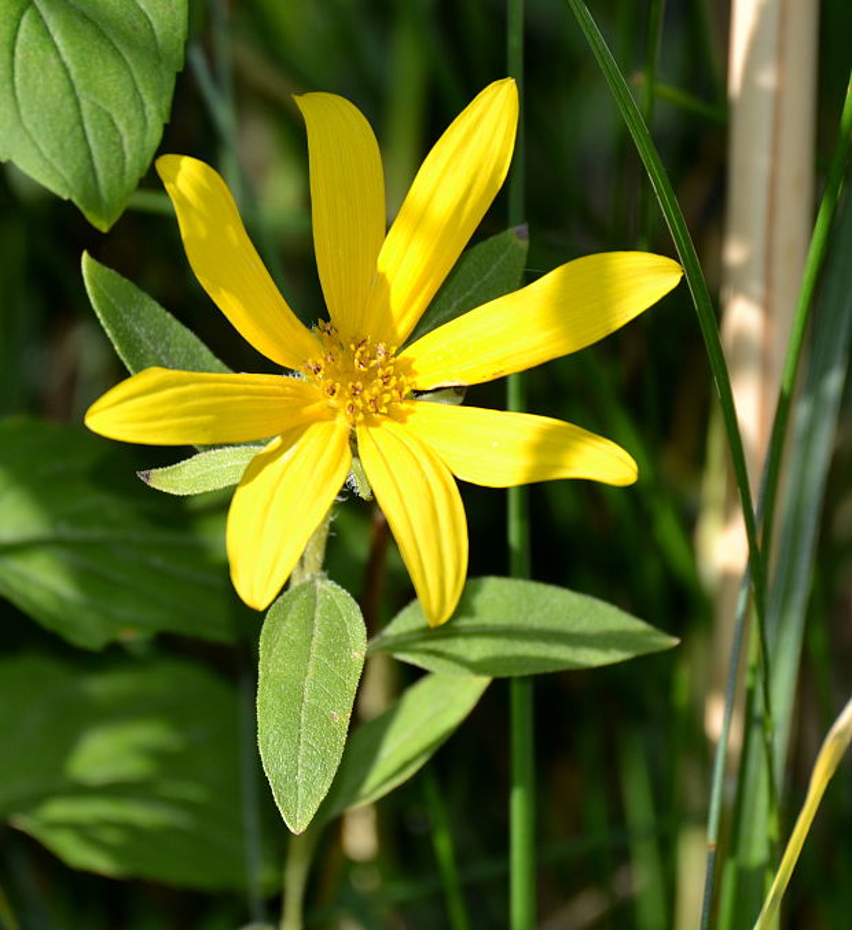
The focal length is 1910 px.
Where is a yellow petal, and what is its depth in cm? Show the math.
Position in the image: (543, 320)
Opposite edges: (414, 372), (678, 265)
Apparent size = √((678 - 414)² + (372 - 265)²) = 285 px
Real size ≈ 2.9 cm
Distance = focal length × real size / apparent size = 1910 × 2.9 / 285 = 19.4 cm
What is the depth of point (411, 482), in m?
0.186
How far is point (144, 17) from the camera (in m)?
0.195
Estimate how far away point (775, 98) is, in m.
0.230
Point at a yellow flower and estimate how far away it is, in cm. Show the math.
Position in the image: (374, 350)
Opposite edges: (230, 511), (658, 256)
Apparent size = √((658 - 230)² + (511 - 256)²) = 498 px
Real size ≈ 5.0 cm
Distance = focal length × real size / apparent size = 1910 × 5.0 / 498 = 19.2 cm
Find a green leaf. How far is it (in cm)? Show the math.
Position in the image: (518, 631)
Opposite edges: (370, 644), (675, 639)
Apparent size = √((675 - 370)² + (644 - 639)²) = 305 px
Real size ≈ 3.2 cm
Distance = focal length × real size / apparent size = 1910 × 3.2 / 305 = 20.0 cm
